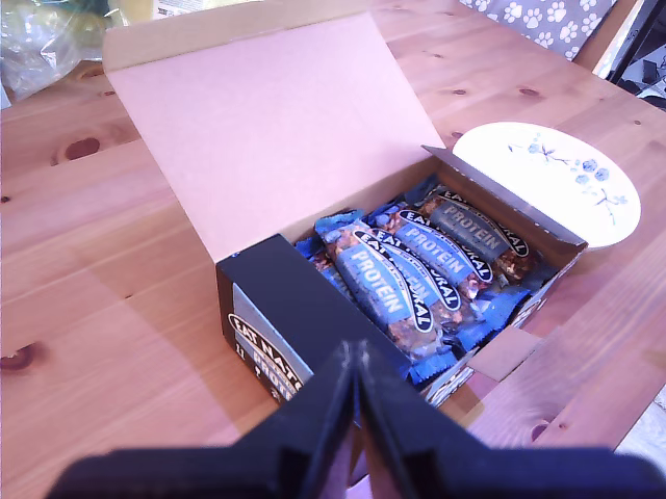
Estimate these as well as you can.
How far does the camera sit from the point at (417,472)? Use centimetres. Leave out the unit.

6.7

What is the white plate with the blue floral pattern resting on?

The plate is resting on the wooden table.

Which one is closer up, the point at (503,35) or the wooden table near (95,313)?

wooden table near (95,313)

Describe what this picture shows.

An open cardboard box of wrapped protein bars sits on a wooden table near a white plate with a blue floral design, with dark gripper fingers at the bottom edge.

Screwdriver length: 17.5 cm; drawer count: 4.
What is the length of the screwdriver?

17.5 cm

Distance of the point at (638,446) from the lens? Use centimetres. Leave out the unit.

34.7

